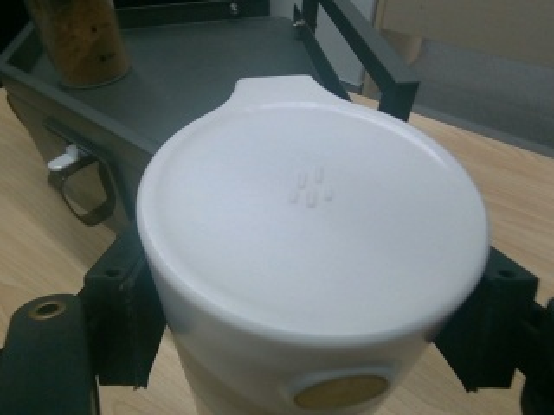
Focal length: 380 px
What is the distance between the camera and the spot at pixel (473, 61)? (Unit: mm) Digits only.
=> 2104
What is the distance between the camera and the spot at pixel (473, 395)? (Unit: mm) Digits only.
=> 246
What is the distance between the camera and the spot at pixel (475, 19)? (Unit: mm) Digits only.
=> 1325
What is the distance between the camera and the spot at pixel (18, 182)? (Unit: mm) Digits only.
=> 379
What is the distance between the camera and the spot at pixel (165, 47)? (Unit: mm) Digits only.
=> 366
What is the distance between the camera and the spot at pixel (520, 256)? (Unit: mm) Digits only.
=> 336
